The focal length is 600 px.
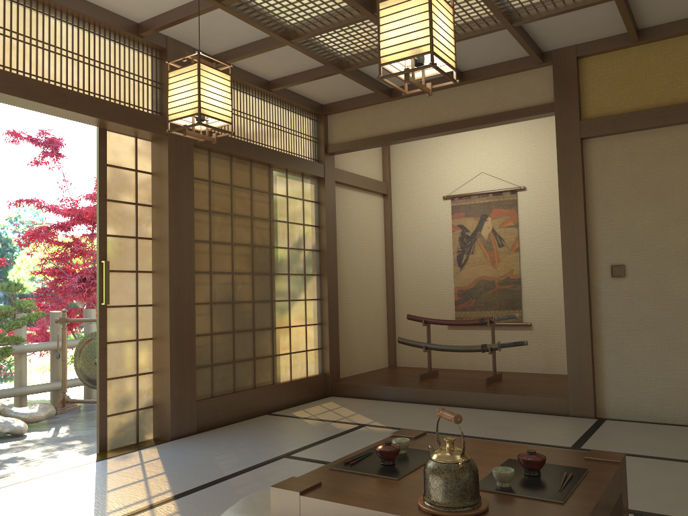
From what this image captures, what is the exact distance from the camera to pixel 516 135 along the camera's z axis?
6.53 meters

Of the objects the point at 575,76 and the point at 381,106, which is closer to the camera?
the point at 575,76

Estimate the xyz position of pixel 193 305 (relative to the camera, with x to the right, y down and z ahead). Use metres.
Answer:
(-1.15, 0.36, 4.55)

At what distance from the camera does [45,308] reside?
7.40 m

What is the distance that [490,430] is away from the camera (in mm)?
4332

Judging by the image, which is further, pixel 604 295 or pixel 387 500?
pixel 604 295

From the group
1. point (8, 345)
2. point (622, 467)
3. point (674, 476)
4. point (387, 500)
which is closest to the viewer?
point (387, 500)

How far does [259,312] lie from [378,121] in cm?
222

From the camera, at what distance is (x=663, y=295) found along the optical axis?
450 centimetres

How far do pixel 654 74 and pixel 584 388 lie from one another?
8.17 feet

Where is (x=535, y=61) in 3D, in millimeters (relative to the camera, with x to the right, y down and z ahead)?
(1588, -1627, 4931)

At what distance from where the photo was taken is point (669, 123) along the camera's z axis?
14.6 ft

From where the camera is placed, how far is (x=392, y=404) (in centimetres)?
543

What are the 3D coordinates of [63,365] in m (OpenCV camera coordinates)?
(-2.88, 1.11, 6.12)

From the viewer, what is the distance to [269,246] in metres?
5.48

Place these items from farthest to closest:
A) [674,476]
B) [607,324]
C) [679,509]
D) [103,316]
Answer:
[607,324] > [103,316] > [674,476] > [679,509]

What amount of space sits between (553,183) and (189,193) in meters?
3.82

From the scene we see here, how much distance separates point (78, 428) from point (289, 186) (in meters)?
2.90

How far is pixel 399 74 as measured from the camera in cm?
218

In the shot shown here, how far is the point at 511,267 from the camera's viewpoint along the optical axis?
21.3 feet

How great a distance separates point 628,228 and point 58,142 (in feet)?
23.2

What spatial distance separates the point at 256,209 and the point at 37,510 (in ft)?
10.00
